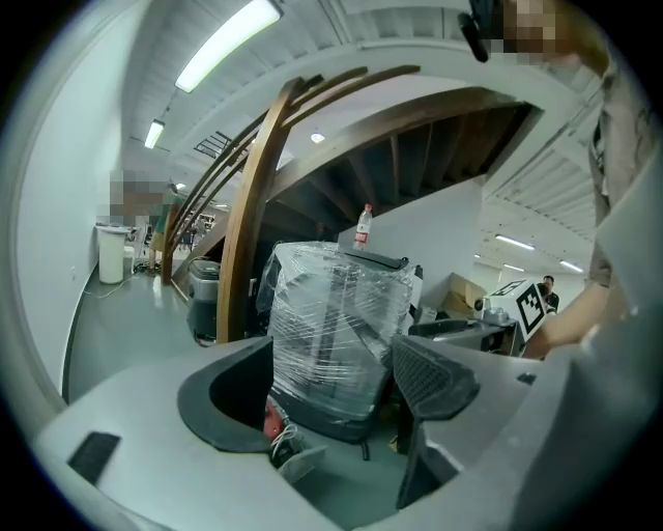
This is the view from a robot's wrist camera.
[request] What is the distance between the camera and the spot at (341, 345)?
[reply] 61.4 cm
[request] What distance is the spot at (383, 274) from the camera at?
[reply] 60.3 cm
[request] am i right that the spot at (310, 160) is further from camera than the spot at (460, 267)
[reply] nope
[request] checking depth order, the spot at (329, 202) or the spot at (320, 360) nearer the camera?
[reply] the spot at (320, 360)
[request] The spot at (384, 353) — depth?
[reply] 60.4 cm
